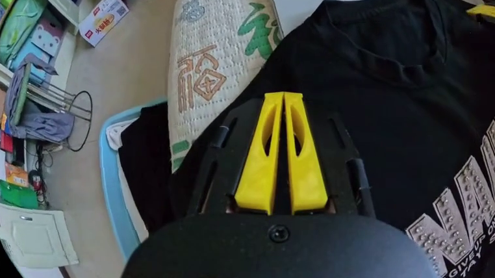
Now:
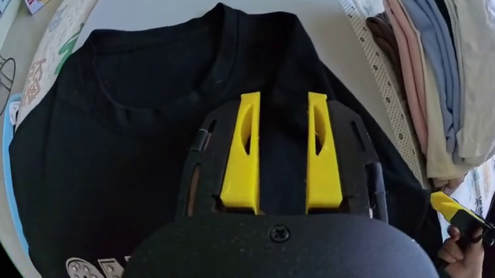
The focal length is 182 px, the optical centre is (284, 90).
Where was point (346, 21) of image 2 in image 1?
out of view
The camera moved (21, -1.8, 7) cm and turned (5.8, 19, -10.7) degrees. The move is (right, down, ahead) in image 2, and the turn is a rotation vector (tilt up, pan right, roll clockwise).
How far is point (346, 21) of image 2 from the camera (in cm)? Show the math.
In image 1: out of view, so can't triangulate
Estimated depth ≈ 32.9 cm
